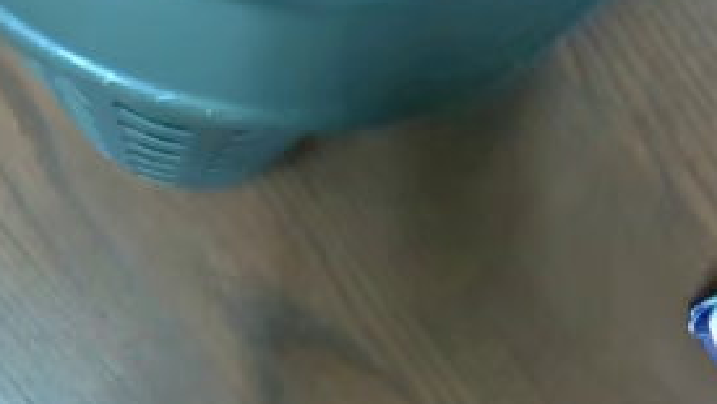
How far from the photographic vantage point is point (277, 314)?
40.1 centimetres

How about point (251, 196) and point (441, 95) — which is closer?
point (441, 95)

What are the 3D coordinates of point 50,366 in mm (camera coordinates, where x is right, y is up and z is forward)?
(-138, -74, 370)

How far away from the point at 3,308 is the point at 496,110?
263 mm

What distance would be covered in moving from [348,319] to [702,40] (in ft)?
0.875

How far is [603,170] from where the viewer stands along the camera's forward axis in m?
0.464

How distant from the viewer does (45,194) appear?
15.20 inches

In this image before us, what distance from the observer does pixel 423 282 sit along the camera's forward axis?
0.423 m

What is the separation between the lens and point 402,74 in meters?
0.133

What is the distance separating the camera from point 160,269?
1.284 ft

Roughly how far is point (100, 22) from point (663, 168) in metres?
0.409

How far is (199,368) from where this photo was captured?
0.386 metres

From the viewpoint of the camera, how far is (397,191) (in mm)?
431

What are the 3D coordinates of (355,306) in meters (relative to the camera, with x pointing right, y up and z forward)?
(-0.002, -0.051, 0.412)

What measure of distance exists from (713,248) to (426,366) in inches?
7.10

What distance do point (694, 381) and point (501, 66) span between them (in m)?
0.366

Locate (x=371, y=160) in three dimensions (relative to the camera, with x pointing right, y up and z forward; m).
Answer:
(0.006, 0.020, 0.431)

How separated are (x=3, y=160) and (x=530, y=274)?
0.263 meters

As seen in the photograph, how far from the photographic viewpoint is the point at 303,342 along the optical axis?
0.401 metres
